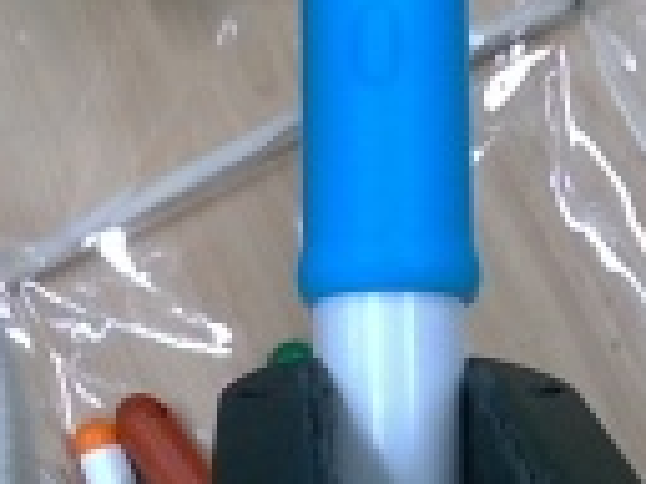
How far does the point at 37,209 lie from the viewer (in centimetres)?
33.3

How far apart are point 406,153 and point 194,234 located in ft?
0.702

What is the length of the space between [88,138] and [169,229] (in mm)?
40

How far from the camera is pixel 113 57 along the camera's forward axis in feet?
1.144

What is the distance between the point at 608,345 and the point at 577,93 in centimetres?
7.7

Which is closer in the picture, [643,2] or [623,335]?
[623,335]

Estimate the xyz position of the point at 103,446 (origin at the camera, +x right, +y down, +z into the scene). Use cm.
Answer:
(-6.0, 5.5, 29.2)

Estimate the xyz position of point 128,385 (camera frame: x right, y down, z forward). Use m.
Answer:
(-0.056, 0.041, 0.311)

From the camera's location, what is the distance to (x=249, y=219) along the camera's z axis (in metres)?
0.326

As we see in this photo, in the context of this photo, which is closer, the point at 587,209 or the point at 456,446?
the point at 456,446

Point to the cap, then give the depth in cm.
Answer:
(391,47), 12.2 cm

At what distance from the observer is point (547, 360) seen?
0.305m

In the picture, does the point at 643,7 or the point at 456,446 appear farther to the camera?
the point at 643,7

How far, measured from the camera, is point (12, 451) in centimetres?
10.3

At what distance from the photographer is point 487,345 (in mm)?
308

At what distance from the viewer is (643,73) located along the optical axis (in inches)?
13.08

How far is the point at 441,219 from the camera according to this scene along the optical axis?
116 millimetres

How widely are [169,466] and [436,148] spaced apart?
0.623 ft
